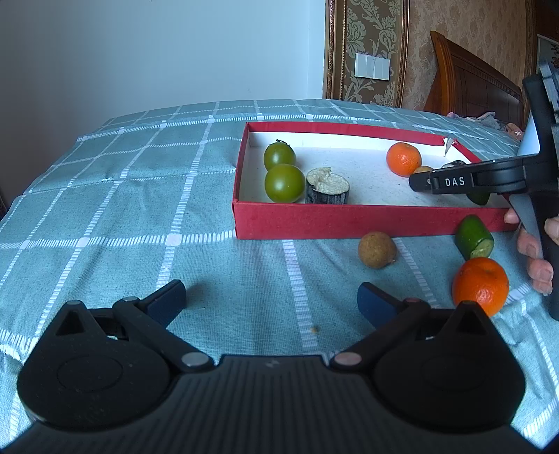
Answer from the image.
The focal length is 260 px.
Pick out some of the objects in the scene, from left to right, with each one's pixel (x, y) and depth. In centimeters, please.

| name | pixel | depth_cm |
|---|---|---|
| green tomato | [278, 152] | 24.4 |
| green tomato | [285, 183] | 20.5 |
| white light switch | [367, 66] | 76.2 |
| brown longan fruit | [377, 250] | 15.9 |
| red cardboard box | [379, 199] | 23.5 |
| green cucumber piece | [473, 239] | 16.1 |
| green cucumber piece | [479, 198] | 23.2 |

